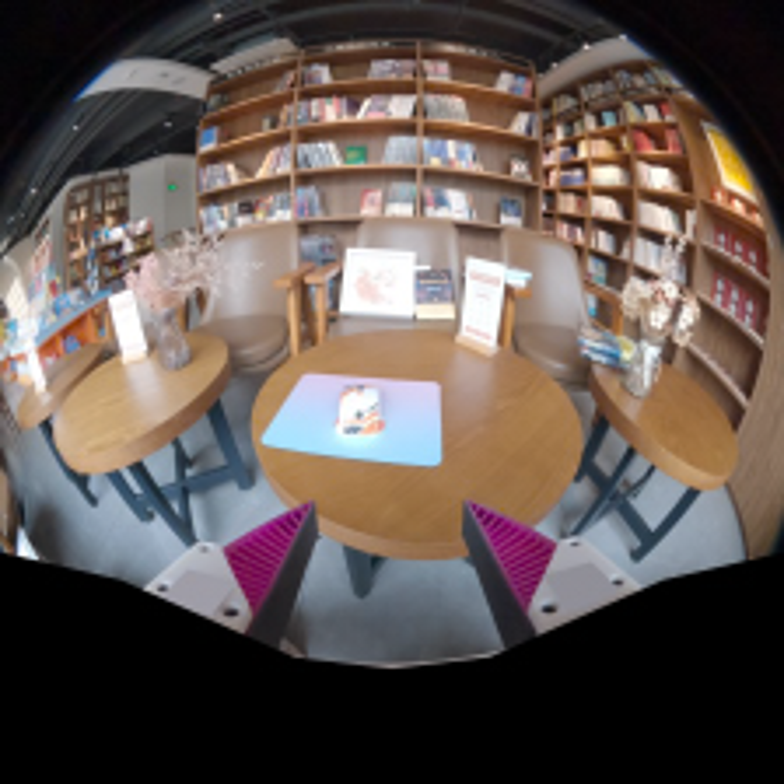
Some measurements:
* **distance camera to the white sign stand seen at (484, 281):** 0.633m.
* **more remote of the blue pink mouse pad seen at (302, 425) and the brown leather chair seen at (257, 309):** The brown leather chair.
